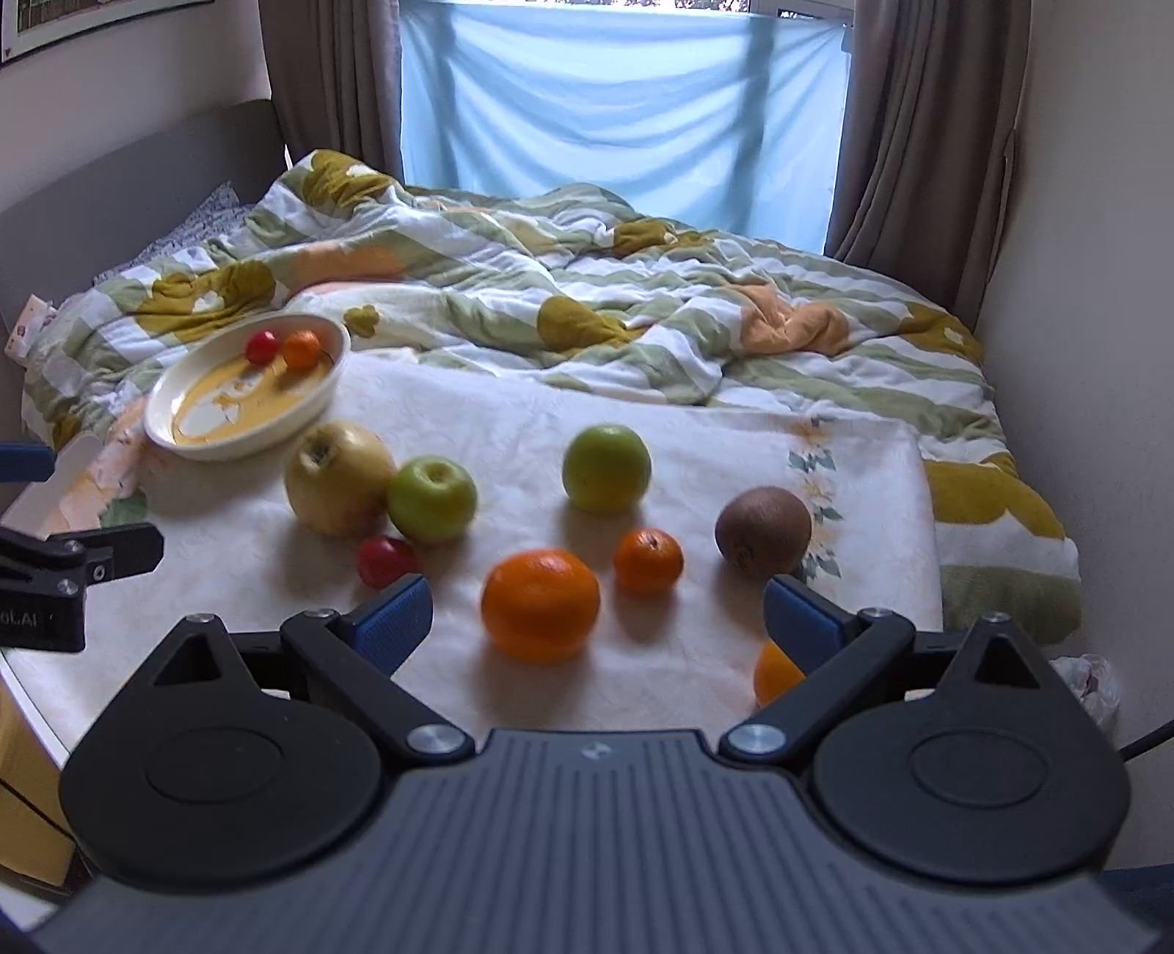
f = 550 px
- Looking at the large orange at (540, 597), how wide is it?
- About 5.4 centimeters, judging by the image.
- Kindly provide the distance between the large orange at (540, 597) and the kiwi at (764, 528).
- Just about 12.2 centimeters.
